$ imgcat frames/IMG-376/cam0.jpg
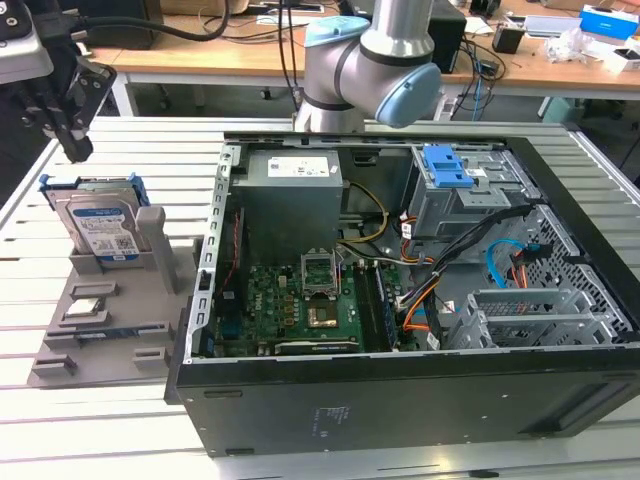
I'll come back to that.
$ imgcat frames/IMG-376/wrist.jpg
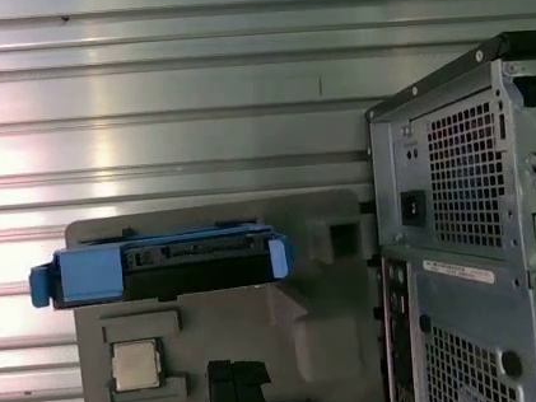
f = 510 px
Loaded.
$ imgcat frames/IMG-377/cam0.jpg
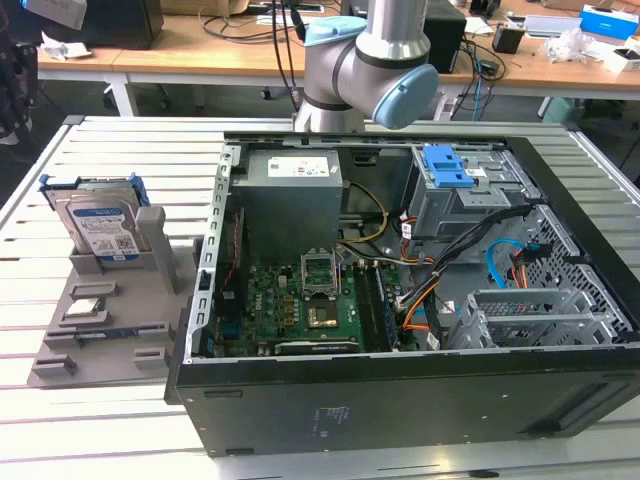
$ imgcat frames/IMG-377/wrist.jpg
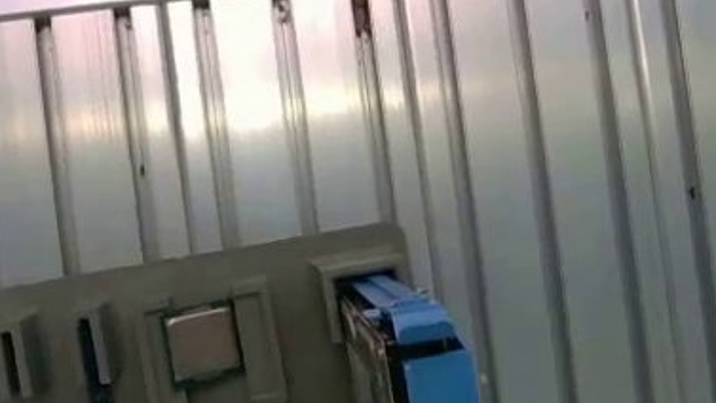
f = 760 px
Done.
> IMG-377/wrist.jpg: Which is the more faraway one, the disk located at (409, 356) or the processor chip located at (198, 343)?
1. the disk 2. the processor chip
2.
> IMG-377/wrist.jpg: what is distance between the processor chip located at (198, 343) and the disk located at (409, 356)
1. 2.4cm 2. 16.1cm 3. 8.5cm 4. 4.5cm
2.
